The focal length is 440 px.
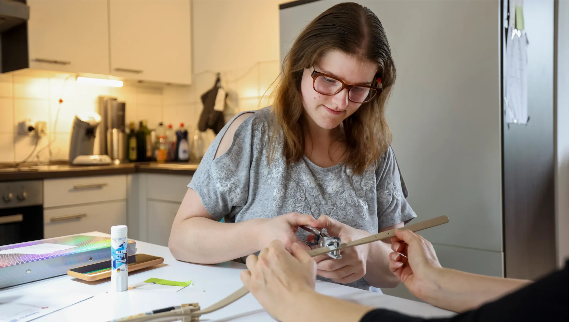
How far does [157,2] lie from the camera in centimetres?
300

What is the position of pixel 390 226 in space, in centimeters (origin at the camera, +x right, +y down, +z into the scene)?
(31, 19, 125)

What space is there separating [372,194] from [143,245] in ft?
2.13

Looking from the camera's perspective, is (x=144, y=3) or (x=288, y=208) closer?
(x=288, y=208)

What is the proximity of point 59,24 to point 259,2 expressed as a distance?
119 cm

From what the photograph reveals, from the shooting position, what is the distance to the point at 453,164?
1640 millimetres

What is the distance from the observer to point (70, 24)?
2535mm

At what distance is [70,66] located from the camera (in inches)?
100

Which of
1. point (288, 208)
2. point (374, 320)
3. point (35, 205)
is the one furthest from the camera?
point (35, 205)

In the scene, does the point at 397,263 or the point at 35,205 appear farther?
the point at 35,205

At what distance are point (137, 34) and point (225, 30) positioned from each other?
59 centimetres

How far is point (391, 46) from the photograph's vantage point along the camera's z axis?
1789mm

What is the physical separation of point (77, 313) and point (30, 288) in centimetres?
21

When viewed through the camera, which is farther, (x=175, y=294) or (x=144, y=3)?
(x=144, y=3)

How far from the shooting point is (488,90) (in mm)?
1544

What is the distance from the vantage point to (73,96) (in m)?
2.86

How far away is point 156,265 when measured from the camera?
1015 mm

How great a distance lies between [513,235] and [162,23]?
2.53 m

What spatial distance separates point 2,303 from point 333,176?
787mm

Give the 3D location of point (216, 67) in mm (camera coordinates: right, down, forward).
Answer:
(-481, -659, 3080)

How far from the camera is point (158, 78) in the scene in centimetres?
302

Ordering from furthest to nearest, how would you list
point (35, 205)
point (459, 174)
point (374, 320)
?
point (35, 205) → point (459, 174) → point (374, 320)

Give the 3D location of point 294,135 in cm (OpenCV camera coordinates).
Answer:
(3, -7, 117)
